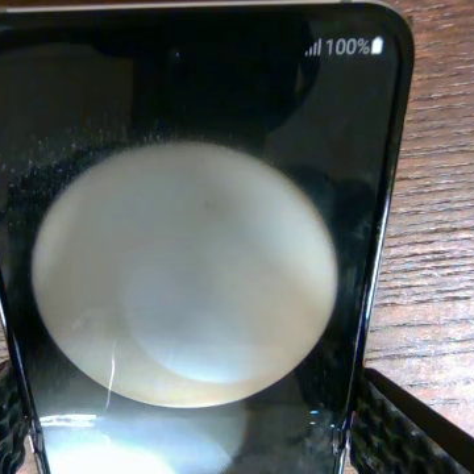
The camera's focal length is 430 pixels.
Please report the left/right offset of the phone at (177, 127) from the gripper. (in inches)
left: 0.1 inches
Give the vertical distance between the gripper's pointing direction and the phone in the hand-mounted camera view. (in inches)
up: 2.3 inches
